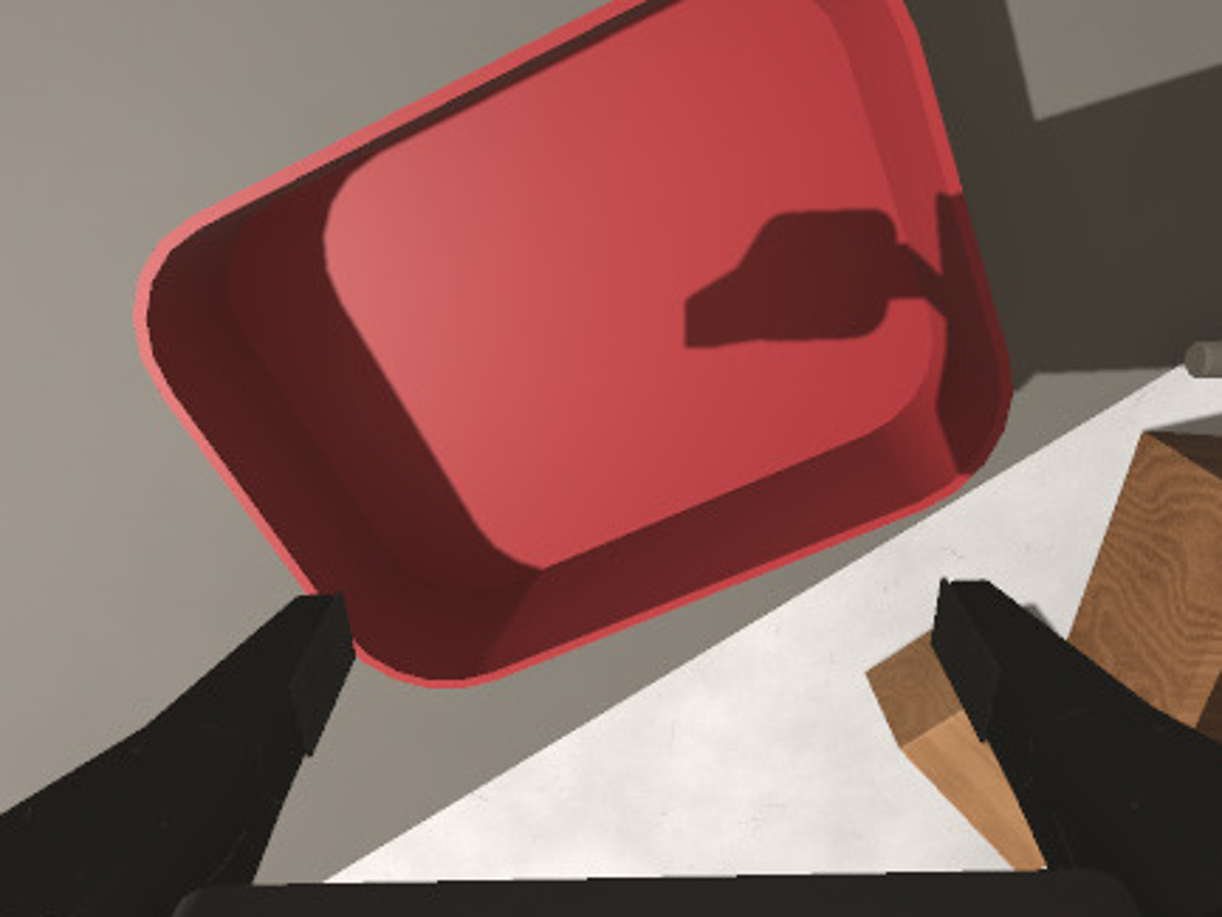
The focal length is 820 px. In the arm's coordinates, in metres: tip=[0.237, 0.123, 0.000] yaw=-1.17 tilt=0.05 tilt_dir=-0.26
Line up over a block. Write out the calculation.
Block: at (949, 749)
Going straight down, the gripper lands at: (623, 397)
Error right in the picture ≈ 0.081 m
Error up in the picture ≈ -0.091 m
Picture right, in the arm's axes = (cos(yaw), sin(yaw)) = (cos(-1.17), sin(-1.17)) = (0.390, -0.921)
Picture up, in the arm's axes = (-sin(yaw), cos(yaw)) = (0.921, 0.390)
Move = error right × picture right + error up × picture up = 0.081 × (0.390, -0.921) + (-0.091) × (0.921, 0.390) = (-0.052, -0.110) m
Goal = tip + move = (0.237, 0.123) + (-0.052, -0.110) = (0.185, 0.013) m
Distance to move = √((-0.052)² + (-0.110)²) = 0.122 m
Already lined up (within 0.02 m)? 0.122 ≥ 0.02, so no
